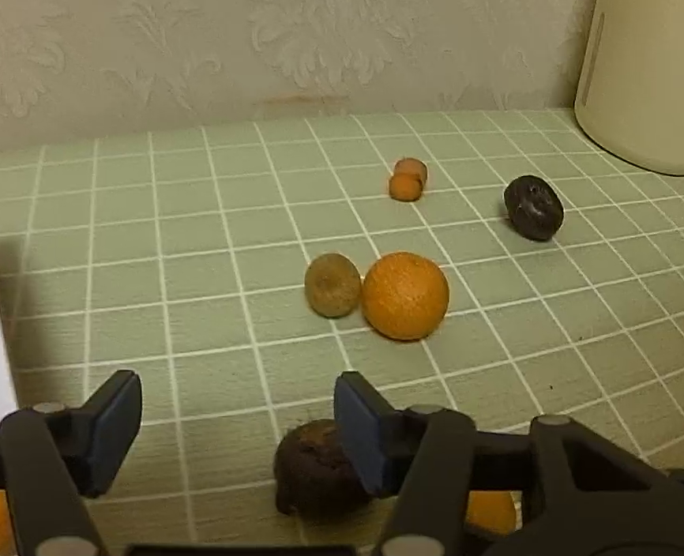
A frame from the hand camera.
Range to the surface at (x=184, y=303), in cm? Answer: Close to 28 centimeters.
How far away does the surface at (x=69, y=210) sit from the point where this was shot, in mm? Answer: Depth: 318 millimeters.
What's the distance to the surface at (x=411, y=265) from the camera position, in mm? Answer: It's roughly 258 millimeters from the lens.
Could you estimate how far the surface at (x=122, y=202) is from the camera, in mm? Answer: Its depth is about 329 millimeters.
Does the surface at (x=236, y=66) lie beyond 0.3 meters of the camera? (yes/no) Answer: Yes.
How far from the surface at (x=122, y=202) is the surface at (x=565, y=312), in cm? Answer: They're about 26 centimeters apart.
